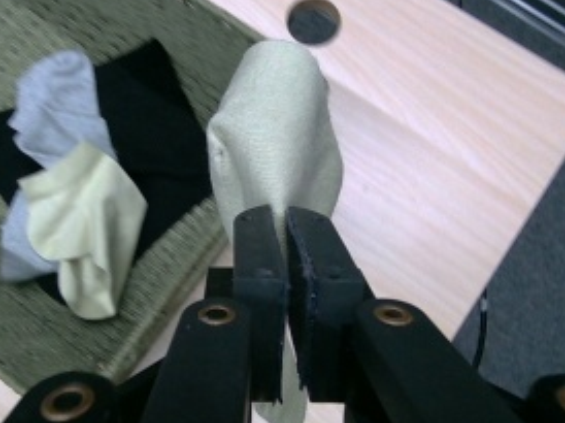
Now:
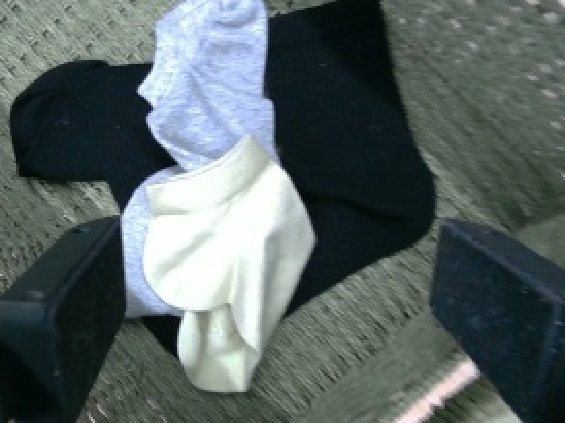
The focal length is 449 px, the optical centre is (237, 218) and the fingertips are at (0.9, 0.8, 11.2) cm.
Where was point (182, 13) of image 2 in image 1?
[34, 71]
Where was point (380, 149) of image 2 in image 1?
[179, 136]
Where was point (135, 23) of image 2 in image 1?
[4, 83]
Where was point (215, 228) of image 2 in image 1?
[72, 202]
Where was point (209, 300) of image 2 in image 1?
[75, 249]
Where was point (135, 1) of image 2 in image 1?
[2, 68]
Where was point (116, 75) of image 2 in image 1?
out of view
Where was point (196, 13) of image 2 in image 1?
[43, 69]
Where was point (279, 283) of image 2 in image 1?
[123, 233]
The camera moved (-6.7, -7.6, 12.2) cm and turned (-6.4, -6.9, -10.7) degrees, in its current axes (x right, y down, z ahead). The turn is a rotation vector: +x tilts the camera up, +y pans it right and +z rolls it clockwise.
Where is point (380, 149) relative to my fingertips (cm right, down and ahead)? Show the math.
Same point in image 1: (179, 136)
Lens distortion: small
With the camera's turn undone = (179, 136) rotated by (6.4, 6.9, 10.7) degrees = (254, 79)
Shift in x = 254 - 380 = -126 px
Pixels from centre = 254 - 237 = 17 px
Depth = (focal length * move right - pixels from centre * move ahead) / shift = (449 * (-6.7) - 17 * 12.2) / (-126) = (-3008.3 - 207.4) / (-126) = -3215.7 / (-126) = 25.5 cm
Right of the camera = (x - centre x) * depth / focal length = (380 - 237) * 25.5 / 449 = 8.1 cm
Down from the camera = (y - centre y) * depth / focal length = (149 - 218) * 25.5 / 449 = -3.9 cm
From the fingertips = (right, down, depth) - fingertips = (8.1, -3.9, 25.5) - (0.9, 0.8, 11.2) = (7.2, -4.7, 14.3) cm
Between the fingers? no
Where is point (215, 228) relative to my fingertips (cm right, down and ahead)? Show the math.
Same point in image 1: (72, 202)
Lens distortion: small
With the camera's turn undone = (72, 202) rotated by (6.4, 6.9, 10.7) degrees = (139, 128)
Shift in y = 128 - 228 = -100 px
Pixels from centre = 128 - 218 = -90 px
Depth = (focal length * move down - pixels from centre * move ahead) / shift = (449 * (-7.6) - (-90) * 12.2) / (-100) = (-3412.4 - (-1098)) / (-100) = -2314.4 / (-100) = 23.1 cm
Right of the camera = (x - centre x) * depth / focal length = (215 - 237) * 23.1 / 449 = -1.1 cm
Down from the camera = (y - centre y) * depth / focal length = (228 - 218) * 23.1 / 449 = 0.5 cm
From the fingertips = (right, down, depth) - fingertips = (-1.1, 0.5, 23.1) - (0.9, 0.8, 11.2) = (-2.0, -0.3, 11.9) cm
Between the fingers? no
